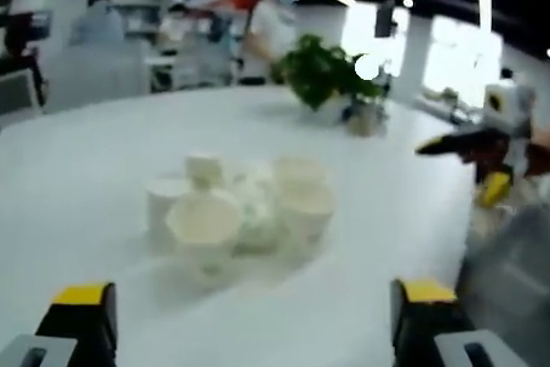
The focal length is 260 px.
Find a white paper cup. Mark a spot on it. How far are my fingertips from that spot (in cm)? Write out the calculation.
Where the fingertips would meet: pixel (239, 273), depth ~ 12.4 cm
White paper cup: pixel (205, 218), depth ~ 24.8 cm
Forward = object depth - fingertip depth = 24.8 - 12.4 = 12.4 cm
Right of the fingertips ~ -3.6 cm
Down from the fingertips ~ -0.7 cm
Distance = sqrt(forward**2 + right**2 + down**2) = sqrt(12.4**2 + (-3.6)**2 + (-0.7)**2) = 12.9 cm
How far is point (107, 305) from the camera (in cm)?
8.1
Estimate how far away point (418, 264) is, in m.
0.300
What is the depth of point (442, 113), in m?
2.430
